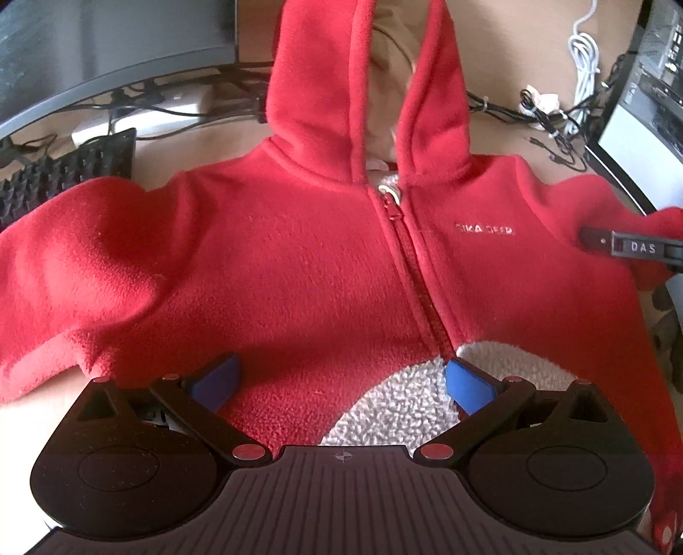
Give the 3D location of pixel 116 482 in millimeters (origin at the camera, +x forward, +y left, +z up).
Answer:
(40, 43, -38)

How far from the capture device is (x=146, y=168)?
0.792ft

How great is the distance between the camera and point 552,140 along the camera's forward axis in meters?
0.36

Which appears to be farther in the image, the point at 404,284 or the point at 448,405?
the point at 404,284

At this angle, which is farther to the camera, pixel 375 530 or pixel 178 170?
pixel 178 170

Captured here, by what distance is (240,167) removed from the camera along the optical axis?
222mm

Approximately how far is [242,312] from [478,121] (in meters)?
0.36

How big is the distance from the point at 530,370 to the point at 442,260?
3.38 inches

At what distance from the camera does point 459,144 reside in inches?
8.97

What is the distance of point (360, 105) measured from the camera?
197 millimetres

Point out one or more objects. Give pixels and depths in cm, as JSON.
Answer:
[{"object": "red fleece hoodie", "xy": [307, 256], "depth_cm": 18.9}]

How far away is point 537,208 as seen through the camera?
0.22 metres

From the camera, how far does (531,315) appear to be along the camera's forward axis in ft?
0.58

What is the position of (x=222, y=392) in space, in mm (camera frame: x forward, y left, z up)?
(114, 47, -43)

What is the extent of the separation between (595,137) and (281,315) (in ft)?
1.66

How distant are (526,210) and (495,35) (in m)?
0.27

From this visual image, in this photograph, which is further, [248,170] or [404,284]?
[248,170]

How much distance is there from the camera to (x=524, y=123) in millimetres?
366
